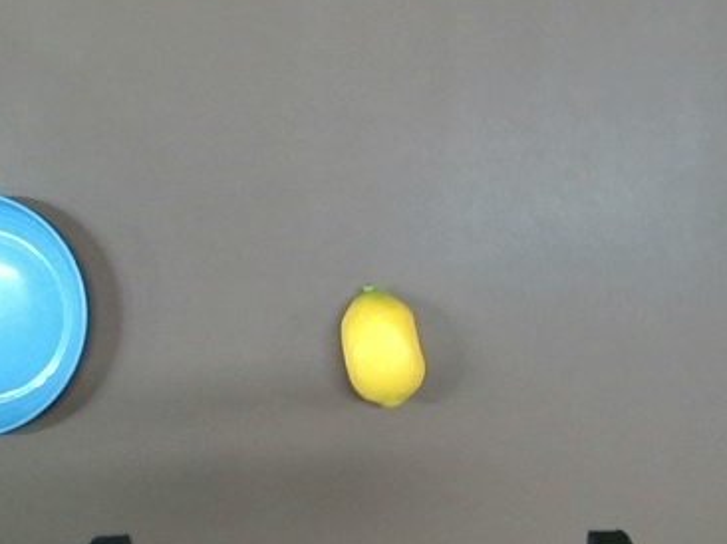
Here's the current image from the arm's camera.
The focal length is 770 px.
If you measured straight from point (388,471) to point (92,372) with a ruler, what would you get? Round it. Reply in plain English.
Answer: roughly 26 cm
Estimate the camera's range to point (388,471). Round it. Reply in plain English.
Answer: Close to 62 cm.
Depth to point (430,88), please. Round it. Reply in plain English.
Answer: 61 cm or so.
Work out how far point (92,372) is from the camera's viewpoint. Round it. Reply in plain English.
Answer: It's 64 cm away.
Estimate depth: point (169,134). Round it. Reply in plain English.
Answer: Around 64 cm.
